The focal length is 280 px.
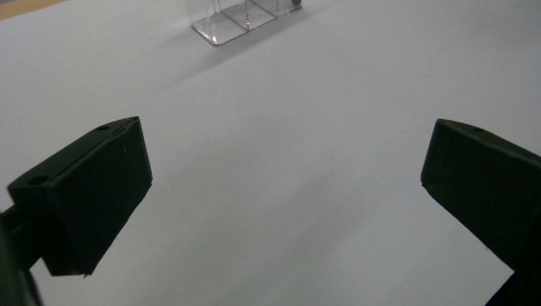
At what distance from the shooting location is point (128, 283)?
16.4cm

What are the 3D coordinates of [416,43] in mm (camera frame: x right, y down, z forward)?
(154, -115, 289)

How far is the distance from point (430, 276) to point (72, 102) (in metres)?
0.32

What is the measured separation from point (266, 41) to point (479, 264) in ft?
0.86

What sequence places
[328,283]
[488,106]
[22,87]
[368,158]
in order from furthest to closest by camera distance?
[22,87], [488,106], [368,158], [328,283]

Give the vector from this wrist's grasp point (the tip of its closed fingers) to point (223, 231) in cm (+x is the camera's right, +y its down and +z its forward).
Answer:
(-3.5, 5.6, 7.4)

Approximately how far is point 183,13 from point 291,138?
0.743 ft

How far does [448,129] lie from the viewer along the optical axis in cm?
7.9

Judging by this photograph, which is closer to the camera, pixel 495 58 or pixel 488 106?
pixel 488 106

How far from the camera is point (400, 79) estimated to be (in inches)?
10.22

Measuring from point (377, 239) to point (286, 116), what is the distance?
0.12 metres

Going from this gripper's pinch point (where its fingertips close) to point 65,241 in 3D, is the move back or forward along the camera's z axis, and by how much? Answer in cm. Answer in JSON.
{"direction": "back", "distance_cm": 5.0}

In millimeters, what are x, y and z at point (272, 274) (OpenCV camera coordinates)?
(1, 73, 166)

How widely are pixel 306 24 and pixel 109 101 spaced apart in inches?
8.70

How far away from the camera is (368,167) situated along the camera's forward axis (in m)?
0.21

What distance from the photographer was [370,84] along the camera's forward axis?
256mm

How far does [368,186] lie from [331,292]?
0.08 meters

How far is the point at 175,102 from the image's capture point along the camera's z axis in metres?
0.25

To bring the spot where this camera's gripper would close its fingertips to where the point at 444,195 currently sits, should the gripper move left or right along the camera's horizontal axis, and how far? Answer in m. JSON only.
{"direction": "right", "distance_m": 0.048}

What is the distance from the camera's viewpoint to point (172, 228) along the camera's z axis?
0.18 meters

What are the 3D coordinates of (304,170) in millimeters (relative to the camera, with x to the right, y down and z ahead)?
(25, 13, 207)

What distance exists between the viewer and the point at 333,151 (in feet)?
0.71

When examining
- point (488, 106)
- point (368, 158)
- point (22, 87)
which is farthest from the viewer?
point (22, 87)

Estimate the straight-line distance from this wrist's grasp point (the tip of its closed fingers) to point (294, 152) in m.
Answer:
0.11

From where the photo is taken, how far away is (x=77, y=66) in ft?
0.92

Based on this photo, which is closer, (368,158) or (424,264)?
(424,264)

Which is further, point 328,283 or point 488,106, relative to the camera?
point 488,106
